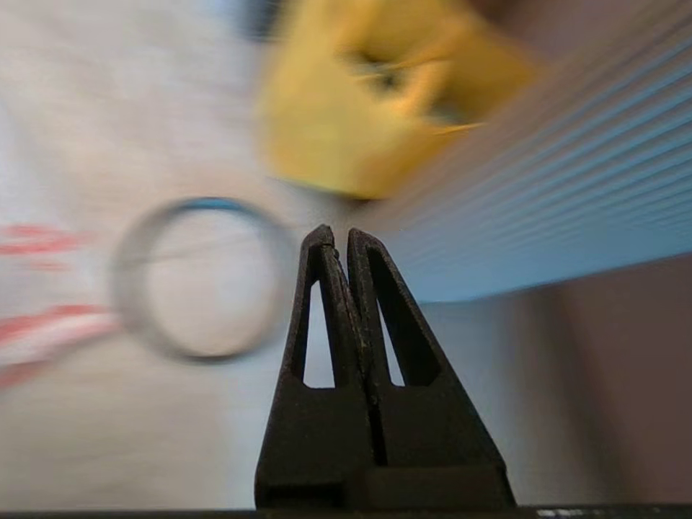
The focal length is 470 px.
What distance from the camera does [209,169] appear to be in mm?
735

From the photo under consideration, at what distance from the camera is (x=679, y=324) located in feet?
2.25

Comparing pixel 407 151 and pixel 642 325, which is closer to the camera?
pixel 407 151

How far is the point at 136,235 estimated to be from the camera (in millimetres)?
672

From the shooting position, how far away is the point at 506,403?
0.82 meters

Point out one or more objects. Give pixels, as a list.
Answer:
- hoop [200,354]

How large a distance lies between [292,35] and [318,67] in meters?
0.06

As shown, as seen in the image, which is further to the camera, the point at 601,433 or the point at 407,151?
the point at 601,433

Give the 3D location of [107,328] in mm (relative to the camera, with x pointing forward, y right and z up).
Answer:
(603, -327, -94)

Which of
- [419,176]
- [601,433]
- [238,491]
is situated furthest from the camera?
[601,433]

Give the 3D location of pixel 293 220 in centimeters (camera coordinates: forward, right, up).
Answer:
(76.7, -9.1, 6.4)

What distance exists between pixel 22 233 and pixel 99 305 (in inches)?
5.35

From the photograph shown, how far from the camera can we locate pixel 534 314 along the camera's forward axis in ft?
2.93

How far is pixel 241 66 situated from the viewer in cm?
79.5

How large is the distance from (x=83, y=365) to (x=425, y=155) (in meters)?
0.53

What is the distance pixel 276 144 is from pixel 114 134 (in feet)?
0.83

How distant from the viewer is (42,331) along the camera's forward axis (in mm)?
564

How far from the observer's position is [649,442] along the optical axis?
0.74 metres
